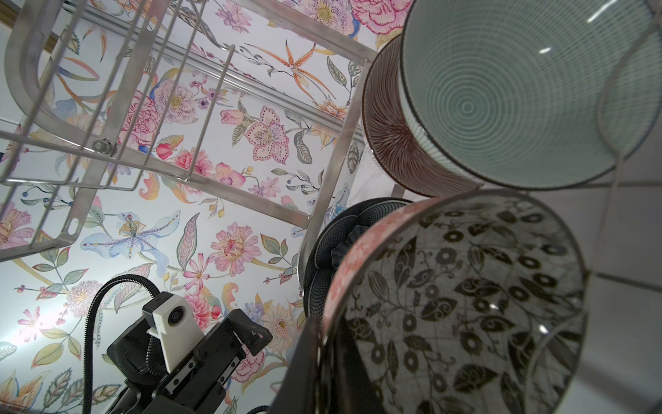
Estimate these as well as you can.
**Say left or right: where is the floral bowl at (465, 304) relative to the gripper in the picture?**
Right

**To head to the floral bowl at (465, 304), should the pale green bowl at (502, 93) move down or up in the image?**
Down

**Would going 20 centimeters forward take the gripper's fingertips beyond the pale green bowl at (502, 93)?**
Yes

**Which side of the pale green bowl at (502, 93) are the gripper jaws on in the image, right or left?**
Left

